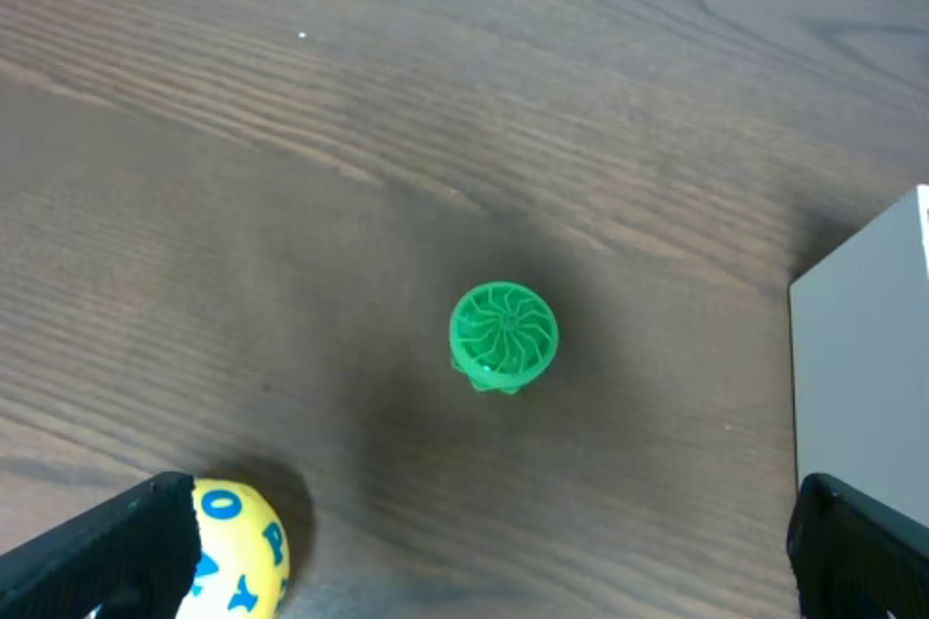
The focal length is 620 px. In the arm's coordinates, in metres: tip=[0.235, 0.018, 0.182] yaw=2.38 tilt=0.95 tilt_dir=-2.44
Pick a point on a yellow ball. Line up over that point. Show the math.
Yellow ball: at (236, 595)
Where the gripper would land: (416, 575)
Gap right in the picture ~ -0.062 m
Gap up in the picture ~ -0.010 m
Picture right, in the arm's axes = (cos(yaw), sin(yaw)) = (cos(2.38), sin(2.38)) = (-0.724, 0.690)
Picture up, in the arm's axes = (-sin(yaw), cos(yaw)) = (-0.690, -0.724)
Move = gap right * picture right + gap up * picture up = -0.062 * (-0.724, 0.690) + (-0.010) * (-0.690, -0.724) = (0.052, -0.036) m
Goal = tip + move = (0.235, 0.018) + (0.052, -0.036) = (0.287, -0.018) m
Length of the move = sqrt(0.052**2 + (-0.036)**2) = 0.063 m
Lined up to begin with (within 0.02 m)? 0.063 >= 0.02, so no
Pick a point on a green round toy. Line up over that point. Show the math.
Green round toy: at (504, 324)
Where the gripper would land: (416, 575)
Gap right in the picture ~ 0.033 m
Gap up in the picture ~ 0.107 m
Picture right, in the arm's axes = (cos(yaw), sin(yaw)) = (cos(2.38), sin(2.38)) = (-0.724, 0.690)
Picture up, in the arm's axes = (-sin(yaw), cos(yaw)) = (-0.690, -0.724)
Move = gap right * picture right + gap up * picture up = 0.033 * (-0.724, 0.690) + 0.107 * (-0.690, -0.724) = (-0.098, -0.055) m
Goal = tip + move = (0.235, 0.018) + (-0.098, -0.055) = (0.137, -0.037) m
Length of the move = sqrt((-0.098)**2 + (-0.055)**2) = 0.112 m
Lined up to begin with (within 0.02 m)? 0.112 >= 0.02, so no
